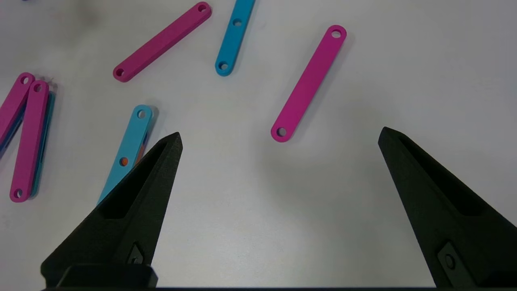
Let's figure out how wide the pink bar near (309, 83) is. 2.0 centimetres
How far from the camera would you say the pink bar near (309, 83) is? 25.0 centimetres
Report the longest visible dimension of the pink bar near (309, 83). 13.0 centimetres
